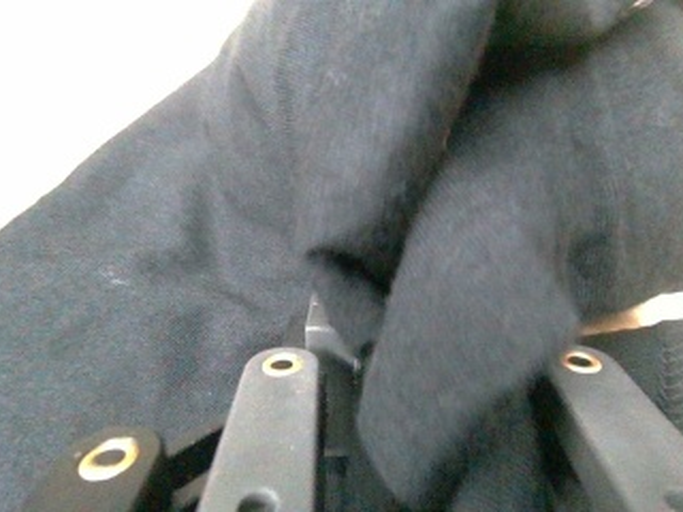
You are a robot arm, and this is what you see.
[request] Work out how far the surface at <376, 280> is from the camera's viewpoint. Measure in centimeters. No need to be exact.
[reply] 8
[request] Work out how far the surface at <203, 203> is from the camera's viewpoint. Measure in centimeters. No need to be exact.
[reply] 15
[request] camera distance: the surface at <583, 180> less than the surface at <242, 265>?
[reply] Yep
